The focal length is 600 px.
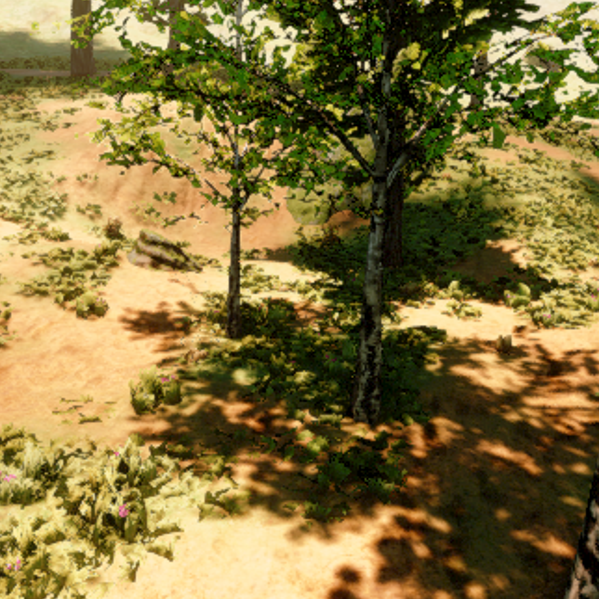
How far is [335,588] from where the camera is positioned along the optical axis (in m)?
5.57

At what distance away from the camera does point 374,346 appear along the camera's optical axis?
791cm

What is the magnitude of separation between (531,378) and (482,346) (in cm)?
129

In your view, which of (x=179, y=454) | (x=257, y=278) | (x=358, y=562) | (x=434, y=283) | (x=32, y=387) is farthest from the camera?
(x=434, y=283)

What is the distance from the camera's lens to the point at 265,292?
13074mm

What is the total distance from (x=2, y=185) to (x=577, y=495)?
1635 cm

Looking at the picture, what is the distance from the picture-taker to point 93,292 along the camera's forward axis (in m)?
11.9

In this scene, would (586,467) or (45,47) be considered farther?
(45,47)

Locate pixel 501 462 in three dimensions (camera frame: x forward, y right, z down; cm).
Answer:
(742, 234, 181)

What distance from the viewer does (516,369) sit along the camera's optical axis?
10040mm

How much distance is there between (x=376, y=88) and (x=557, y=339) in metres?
6.69

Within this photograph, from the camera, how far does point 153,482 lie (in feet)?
22.0

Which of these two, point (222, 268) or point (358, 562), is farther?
point (222, 268)

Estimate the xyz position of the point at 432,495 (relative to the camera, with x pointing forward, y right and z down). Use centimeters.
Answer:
(682, 141, 200)

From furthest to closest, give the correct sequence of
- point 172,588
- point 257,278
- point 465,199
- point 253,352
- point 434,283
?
point 465,199, point 434,283, point 257,278, point 253,352, point 172,588

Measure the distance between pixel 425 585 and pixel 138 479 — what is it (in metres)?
2.99

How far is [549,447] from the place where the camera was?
782 centimetres

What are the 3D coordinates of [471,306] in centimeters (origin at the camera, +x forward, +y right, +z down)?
(1328, 375, 3)

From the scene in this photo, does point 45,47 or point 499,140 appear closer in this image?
point 499,140

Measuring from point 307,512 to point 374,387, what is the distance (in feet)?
7.01

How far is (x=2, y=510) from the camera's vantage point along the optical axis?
6121mm

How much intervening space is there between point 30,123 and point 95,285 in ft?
40.6

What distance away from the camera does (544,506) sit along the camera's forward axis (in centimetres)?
675
